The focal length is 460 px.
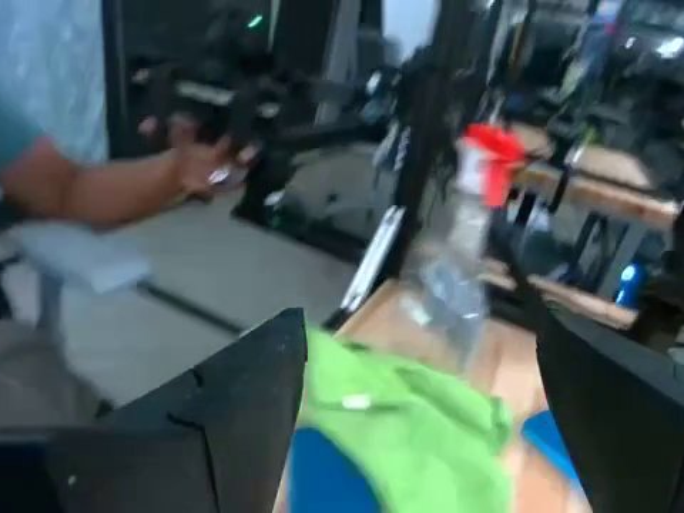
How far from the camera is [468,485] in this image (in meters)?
0.371

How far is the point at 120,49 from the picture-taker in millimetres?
2344

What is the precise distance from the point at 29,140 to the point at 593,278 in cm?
251.1

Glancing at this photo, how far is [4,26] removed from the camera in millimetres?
1969

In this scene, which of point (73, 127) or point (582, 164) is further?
point (73, 127)

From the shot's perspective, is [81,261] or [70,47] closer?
[81,261]

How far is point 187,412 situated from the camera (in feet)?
0.208

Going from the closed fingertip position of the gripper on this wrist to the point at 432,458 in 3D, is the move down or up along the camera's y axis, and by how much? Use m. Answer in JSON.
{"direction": "down", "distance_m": 0.153}

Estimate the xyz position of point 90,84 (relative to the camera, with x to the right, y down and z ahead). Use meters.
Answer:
(-1.201, -0.826, 2.334)

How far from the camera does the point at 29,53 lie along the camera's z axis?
2069 mm

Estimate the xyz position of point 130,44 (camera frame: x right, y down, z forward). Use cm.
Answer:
(-103.1, -104.0, 236.6)

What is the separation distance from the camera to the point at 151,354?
5.420 ft

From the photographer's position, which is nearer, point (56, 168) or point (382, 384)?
point (382, 384)

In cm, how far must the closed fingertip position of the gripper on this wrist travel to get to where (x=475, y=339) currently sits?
36.5

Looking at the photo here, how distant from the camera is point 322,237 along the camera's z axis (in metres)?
0.730

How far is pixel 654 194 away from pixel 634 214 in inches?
7.38

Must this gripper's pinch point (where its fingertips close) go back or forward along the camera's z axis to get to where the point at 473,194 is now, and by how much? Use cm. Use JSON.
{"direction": "forward", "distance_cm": 28.6}

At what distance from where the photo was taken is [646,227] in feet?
4.684

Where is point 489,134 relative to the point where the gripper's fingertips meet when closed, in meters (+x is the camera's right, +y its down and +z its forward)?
(0.101, -0.118, 0.266)

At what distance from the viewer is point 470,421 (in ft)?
1.393

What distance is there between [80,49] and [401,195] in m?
2.238

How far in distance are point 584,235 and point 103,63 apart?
2760 mm

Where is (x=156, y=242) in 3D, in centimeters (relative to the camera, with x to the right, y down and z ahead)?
(-89.0, -6.6, 233.7)

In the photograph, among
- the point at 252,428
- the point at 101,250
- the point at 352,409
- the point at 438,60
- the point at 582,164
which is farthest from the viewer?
the point at 582,164

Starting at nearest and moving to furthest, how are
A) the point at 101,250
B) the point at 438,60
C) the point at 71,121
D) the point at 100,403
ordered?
the point at 438,60 → the point at 100,403 → the point at 101,250 → the point at 71,121

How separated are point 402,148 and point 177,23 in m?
2.323

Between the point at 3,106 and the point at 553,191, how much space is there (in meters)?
1.379
